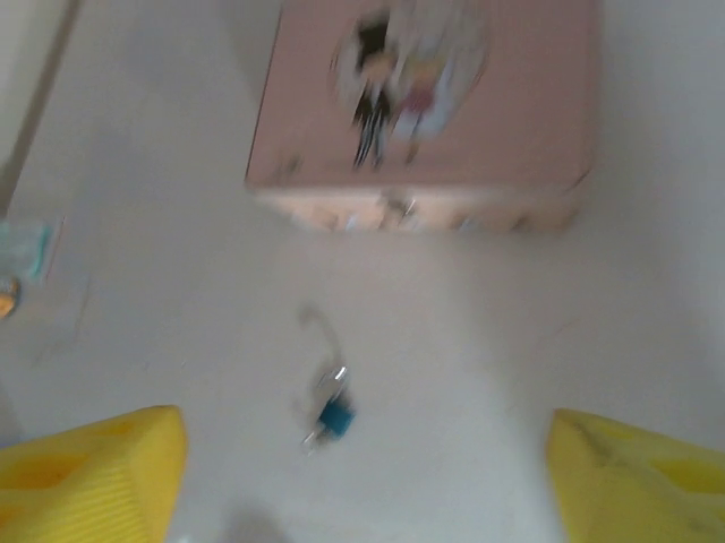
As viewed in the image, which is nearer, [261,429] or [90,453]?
[90,453]

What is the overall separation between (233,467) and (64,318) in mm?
290

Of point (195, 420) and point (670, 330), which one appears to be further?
point (195, 420)

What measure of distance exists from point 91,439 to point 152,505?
0.017m

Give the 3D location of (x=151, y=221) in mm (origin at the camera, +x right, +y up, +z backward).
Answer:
(-235, 57, -497)

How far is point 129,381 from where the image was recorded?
1.495ft

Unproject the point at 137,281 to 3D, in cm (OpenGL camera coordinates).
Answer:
(-24.4, -1.0, -48.4)

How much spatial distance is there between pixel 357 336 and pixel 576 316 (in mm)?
169

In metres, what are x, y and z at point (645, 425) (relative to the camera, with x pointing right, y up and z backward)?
(0.185, -0.101, -0.287)

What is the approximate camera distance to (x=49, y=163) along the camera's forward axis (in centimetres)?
59.5

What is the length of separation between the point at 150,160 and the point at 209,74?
123mm

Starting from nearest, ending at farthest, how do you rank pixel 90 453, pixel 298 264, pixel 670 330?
1. pixel 90 453
2. pixel 670 330
3. pixel 298 264

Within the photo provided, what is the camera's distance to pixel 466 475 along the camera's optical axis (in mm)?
320

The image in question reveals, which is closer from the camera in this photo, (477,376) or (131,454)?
(131,454)

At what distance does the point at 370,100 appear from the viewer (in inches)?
12.62

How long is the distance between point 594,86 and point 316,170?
0.187 metres

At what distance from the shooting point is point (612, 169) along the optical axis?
33.1cm

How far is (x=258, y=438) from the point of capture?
388 millimetres

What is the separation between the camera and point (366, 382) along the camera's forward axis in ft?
1.193

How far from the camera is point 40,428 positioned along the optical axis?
1.602 feet

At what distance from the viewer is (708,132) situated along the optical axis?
31.4cm

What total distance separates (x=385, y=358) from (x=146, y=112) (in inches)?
16.91

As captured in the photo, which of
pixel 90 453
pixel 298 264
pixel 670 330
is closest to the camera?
pixel 90 453
